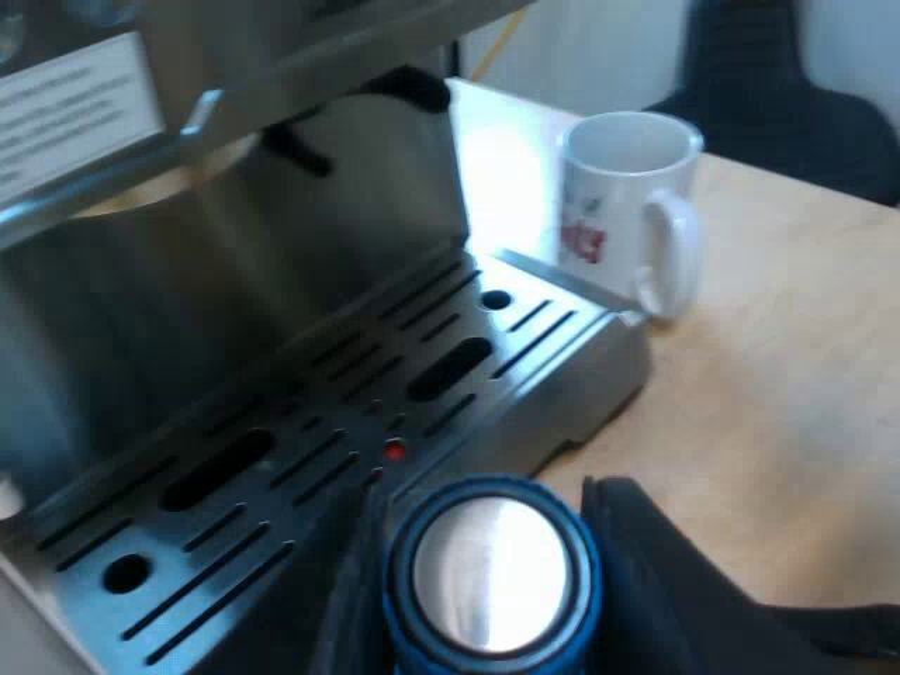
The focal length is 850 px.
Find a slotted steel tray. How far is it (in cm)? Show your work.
Position in the image: (476, 366)
Opposite edges: (70, 625), (587, 298)
Size in pixels = √((587 − 70)² + (625 − 298)²) = 612 px
True size ≈ 28.1 cm
Depth = focal length × true size / size in pixels = 850 × 28.1 / 612 = 39.0 cm
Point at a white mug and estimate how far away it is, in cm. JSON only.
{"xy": [629, 232], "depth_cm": 49.8}
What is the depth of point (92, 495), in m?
0.363
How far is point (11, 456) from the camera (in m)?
0.339
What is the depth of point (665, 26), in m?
1.270
